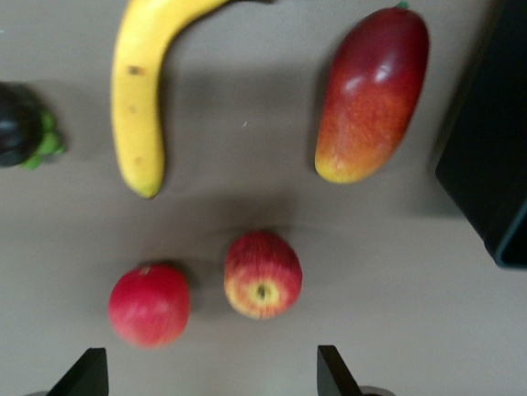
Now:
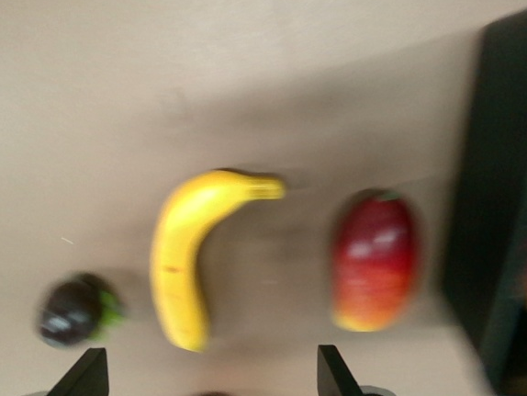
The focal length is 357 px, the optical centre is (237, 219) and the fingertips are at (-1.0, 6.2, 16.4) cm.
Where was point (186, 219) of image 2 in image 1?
out of view
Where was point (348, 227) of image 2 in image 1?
[354, 42]
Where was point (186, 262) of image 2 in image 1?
[153, 64]
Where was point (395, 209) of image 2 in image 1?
[414, 24]
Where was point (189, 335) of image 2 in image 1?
[141, 169]
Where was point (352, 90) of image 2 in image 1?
out of view
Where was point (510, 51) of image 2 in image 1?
out of view
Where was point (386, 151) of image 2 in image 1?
out of view
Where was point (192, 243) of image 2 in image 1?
[164, 37]
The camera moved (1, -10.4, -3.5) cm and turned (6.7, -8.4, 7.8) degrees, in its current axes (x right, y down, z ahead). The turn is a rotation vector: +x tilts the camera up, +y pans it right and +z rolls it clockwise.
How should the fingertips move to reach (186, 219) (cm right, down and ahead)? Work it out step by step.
Same point in image 1: out of view, so can't triangulate
Depth: about 27.3 cm
Right of the camera = (x - centre x) * depth / focal length = (186 - 237) * 27.3 / 357 = -3.9 cm
Down from the camera = (y - centre y) * depth / focal length = (219 - 219) * 27.3 / 357 = 0.0 cm
From the fingertips = (right, down, depth) - fingertips = (-3.9, 0.0, 27.3) - (-1.0, 6.2, 16.4) = (-2.9, -6.2, 10.9) cm
If I closed now, would that point be between the fingertips? no
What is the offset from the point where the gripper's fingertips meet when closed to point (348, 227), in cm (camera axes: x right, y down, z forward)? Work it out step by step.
Same point in image 1: (354, 42)
Lens distortion: small
With the camera's turn undone = (354, 42) rotated by (-6.7, 8.4, -7.8) degrees = (384, 66)
Disparity in y = 66 - 227 = -161 px
Pixels from centre = 66 - 219 = -153 px
Depth = (focal length * move down - pixels from centre * move ahead) / disparity = (357 * (-10.4) - (-153) * (-3.5)) / (-161) = (-3712.8 - 535.5) / (-161) = -4248.3 / (-161) = 26.4 cm
Right of the camera = (x - centre x) * depth / focal length = (348 - 237) * 26.4 / 357 = 8.2 cm
Down from the camera = (y - centre y) * depth / focal length = (227 - 219) * 26.4 / 357 = 0.6 cm
From the fingertips = (right, down, depth) - fingertips = (8.2, 0.6, 26.4) - (-1.0, 6.2, 16.4) = (9.2, -5.6, 10.0) cm
If I closed now, would that point be between the fingertips? no
